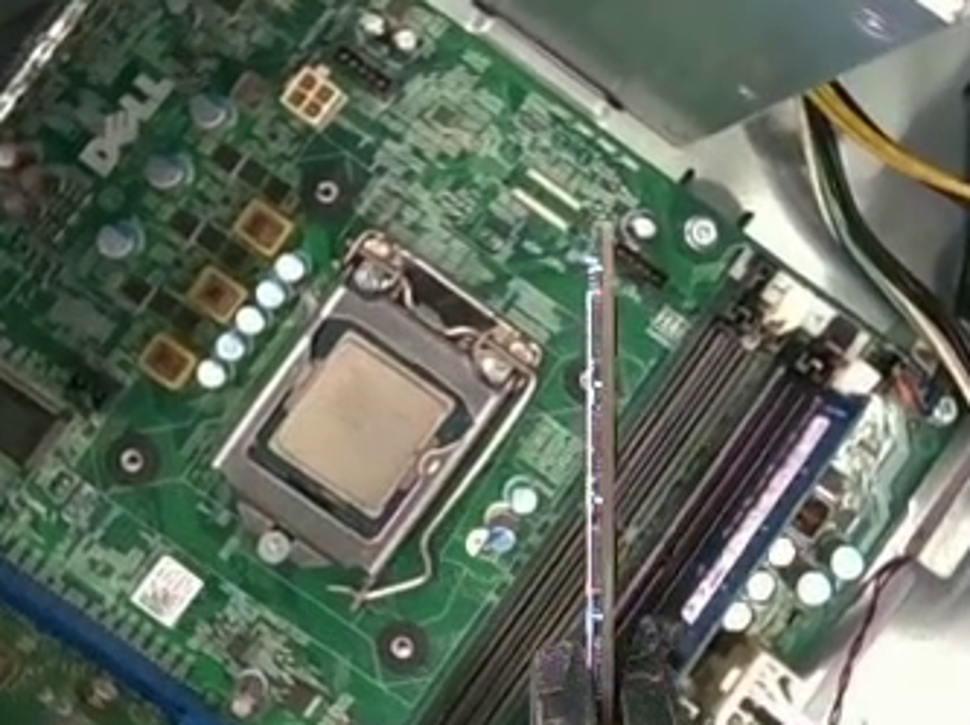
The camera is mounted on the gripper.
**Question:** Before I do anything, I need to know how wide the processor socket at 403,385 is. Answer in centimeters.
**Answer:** 5

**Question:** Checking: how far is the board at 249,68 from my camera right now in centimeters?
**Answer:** 27

